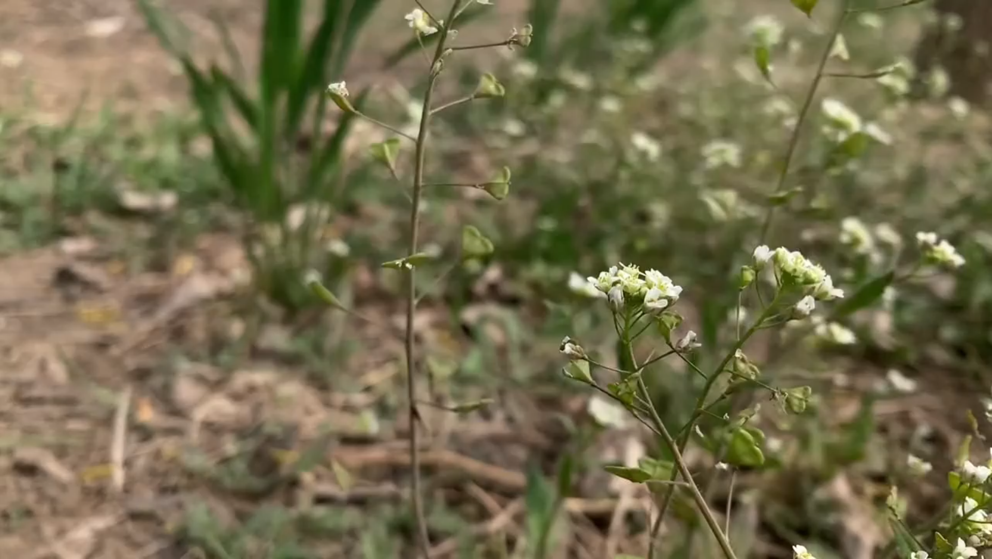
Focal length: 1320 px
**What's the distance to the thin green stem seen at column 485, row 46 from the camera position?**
about 9.7 inches

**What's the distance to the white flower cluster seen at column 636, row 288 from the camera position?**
about 8.3 inches

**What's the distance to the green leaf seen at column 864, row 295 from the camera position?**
about 11.5 inches

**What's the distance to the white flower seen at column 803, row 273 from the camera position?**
about 8.5 inches

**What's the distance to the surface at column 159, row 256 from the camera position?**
about 16.8 inches

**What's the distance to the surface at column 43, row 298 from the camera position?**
about 15.5 inches

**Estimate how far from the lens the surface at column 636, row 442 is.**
about 13.6 inches

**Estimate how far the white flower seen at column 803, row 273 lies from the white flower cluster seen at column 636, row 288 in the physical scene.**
about 1.1 inches

